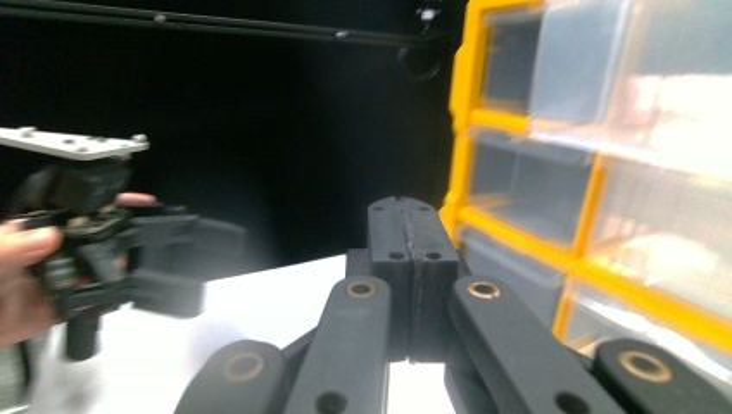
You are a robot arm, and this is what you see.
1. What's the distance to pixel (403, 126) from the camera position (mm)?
1457
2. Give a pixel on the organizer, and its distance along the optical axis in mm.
(596, 173), 256 mm
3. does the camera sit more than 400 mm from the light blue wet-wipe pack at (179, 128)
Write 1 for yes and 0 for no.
Can't see any light blue wet-wipe pack
